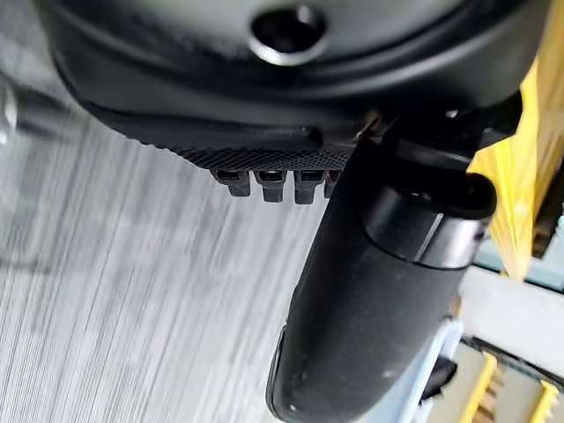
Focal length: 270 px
State how much farther from the camera the point at <241, 285> is than the point at <133, 308>. Roughly is fine.
25 centimeters
From the camera's point of view, is the point at <167, 198> or the point at <230, 382> farther away?
the point at <230, 382>
nearer the camera? the point at <205, 192> or the point at <217, 138>
the point at <217, 138>
What's the range from the camera to the point at <418, 317>? Roughly is fine.
8 centimeters
Next, the distance between the point at <167, 198> and the point at <418, 317>. Roughly is fine.
68 centimeters
Tell me the distance between the point at <230, 382> and the point at <217, 138>. Roughly is fine.
119 centimeters
